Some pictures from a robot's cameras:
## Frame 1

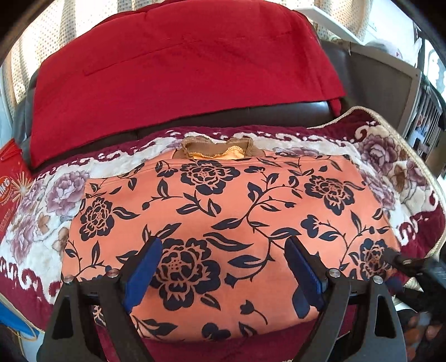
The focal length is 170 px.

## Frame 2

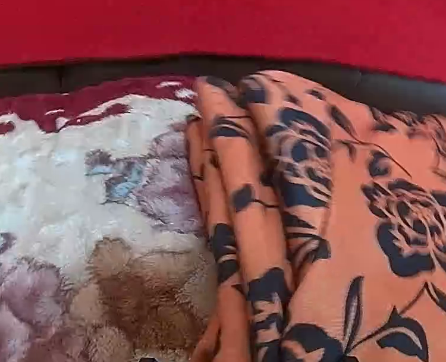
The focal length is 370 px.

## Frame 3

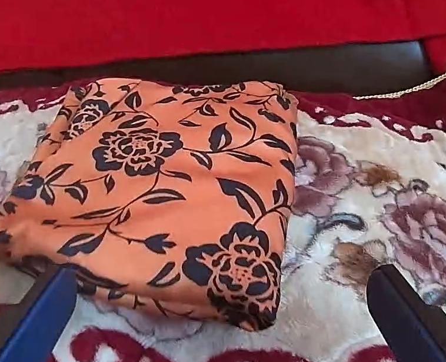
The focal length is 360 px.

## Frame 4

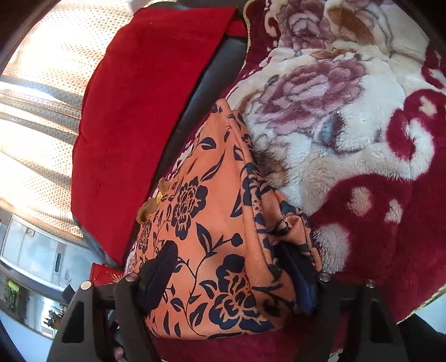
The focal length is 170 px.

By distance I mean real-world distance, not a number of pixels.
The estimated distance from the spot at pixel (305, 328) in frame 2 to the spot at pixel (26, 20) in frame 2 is 35 cm.
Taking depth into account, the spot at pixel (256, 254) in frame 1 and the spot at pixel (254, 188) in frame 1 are 9 cm apart.
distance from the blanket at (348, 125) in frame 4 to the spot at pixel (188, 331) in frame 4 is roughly 22 cm
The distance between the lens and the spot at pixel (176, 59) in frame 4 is 35 cm.
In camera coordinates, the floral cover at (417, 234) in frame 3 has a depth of 31 cm.
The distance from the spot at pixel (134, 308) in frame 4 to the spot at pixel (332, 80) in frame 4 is 23 cm.
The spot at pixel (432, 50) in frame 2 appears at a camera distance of 35 cm.
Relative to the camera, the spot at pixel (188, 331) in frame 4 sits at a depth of 12 cm.
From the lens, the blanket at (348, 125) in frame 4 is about 10 cm away.
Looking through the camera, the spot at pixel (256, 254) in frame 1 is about 15 cm away.
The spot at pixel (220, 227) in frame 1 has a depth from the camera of 17 cm.
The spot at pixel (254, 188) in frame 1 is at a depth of 21 cm.
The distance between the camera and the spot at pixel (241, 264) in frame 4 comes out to 11 cm.
